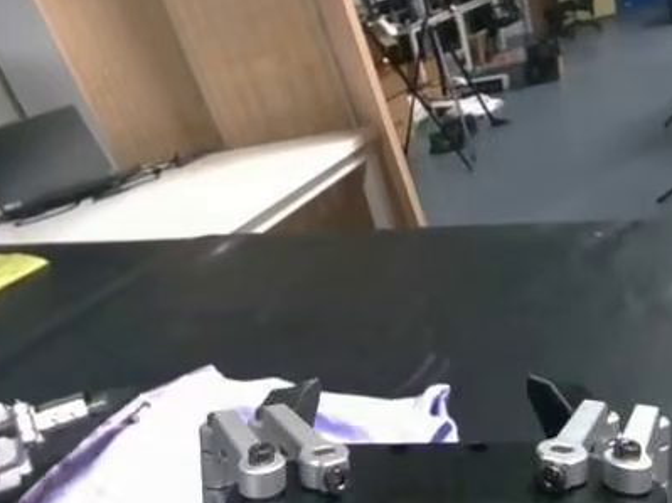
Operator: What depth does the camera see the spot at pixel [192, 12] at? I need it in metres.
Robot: 1.74
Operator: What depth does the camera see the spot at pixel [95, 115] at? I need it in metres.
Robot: 2.23
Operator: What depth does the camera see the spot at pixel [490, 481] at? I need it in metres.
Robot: 0.14
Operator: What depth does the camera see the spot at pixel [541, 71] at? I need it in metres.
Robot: 4.95
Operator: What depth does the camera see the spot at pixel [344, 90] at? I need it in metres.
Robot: 1.64
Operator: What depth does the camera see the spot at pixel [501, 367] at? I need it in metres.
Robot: 0.39
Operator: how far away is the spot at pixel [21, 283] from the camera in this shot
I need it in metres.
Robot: 1.07
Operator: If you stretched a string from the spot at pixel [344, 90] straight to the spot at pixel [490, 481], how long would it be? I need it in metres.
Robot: 1.59
